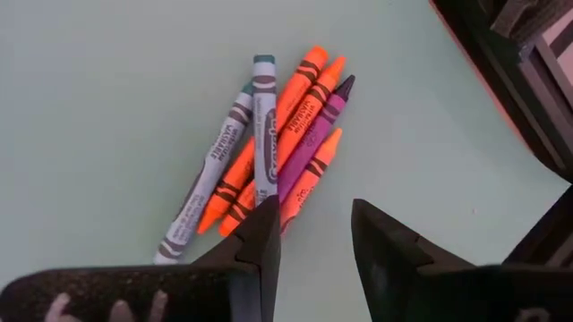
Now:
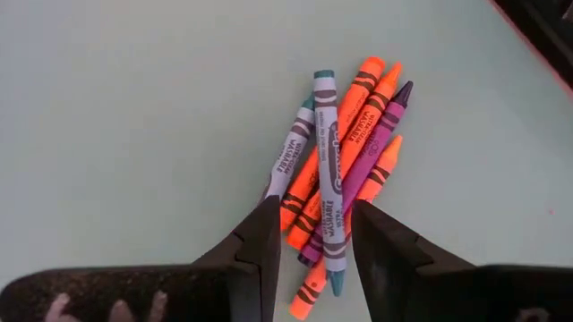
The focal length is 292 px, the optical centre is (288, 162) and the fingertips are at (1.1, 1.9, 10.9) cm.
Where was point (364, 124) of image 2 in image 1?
[304, 114]
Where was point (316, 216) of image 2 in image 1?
[250, 206]
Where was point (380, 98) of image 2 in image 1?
[322, 89]
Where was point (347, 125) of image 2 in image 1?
[287, 114]
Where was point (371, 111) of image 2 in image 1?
[311, 101]
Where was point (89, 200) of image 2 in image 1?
out of view
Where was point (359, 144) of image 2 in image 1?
[298, 134]
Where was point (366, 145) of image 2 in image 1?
[305, 135]
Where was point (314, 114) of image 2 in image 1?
[252, 100]
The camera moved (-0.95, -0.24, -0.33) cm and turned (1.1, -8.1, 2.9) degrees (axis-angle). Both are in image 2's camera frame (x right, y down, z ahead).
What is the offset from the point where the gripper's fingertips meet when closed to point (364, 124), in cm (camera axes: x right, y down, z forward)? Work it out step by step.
In image 1: (304, 114)
Lens distortion: small
With the camera's turn undone = (304, 114) rotated by (-1.1, 8.1, -2.9) degrees = (344, 117)
Parallax in x = 344 − 364 = -20 px
Pixels from centre = 344 − 288 = 56 px
Depth = (focal length × move right − pixels from centre × move ahead) / parallax = (292 × (-0.95) − 56 × (-0.33)) / (-20) = (-277.4 − (-18.48)) / (-20) = -258.92 / (-20) = 12.9 cm
Right of the camera = (x − centre x) × depth / focal length = (364 − 288) × 12.9 / 292 = 3.4 cm
Down from the camera = (y − centre y) × depth / focal length = (124 − 162) × 12.9 / 292 = -1.7 cm
Offset = (right, down, depth) − fingertips = (3.4, -1.7, 12.9) − (1.1, 1.9, 10.9) = (2.3, -3.6, 2.0) cm
Between the fingers? no
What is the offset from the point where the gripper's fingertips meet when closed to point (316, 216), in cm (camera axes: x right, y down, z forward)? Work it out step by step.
In image 1: (250, 206)
Lens distortion: small
With the camera's turn undone = (250, 206) rotated by (-1.1, 8.1, -2.9) degrees = (294, 212)
Parallax in x = 294 − 316 = -22 px
Pixels from centre = 294 − 288 = 6 px
Depth = (focal length × move right − pixels from centre × move ahead) / parallax = (292 × (-0.95) − 6 × (-0.33)) / (-22) = (-277.4 − (-1.98)) / (-22) = -275.42 / (-22) = 12.5 cm
Right of the camera = (x − centre x) × depth / focal length = (316 − 288) × 12.5 / 292 = 1.2 cm
Down from the camera = (y − centre y) × depth / focal length = (216 − 162) × 12.5 / 292 = 2.3 cm
Offset = (right, down, depth) − fingertips = (1.2, 2.3, 12.5) − (1.1, 1.9, 10.9) = (0.1, 0.4, 1.6) cm
Between the fingers? maybe
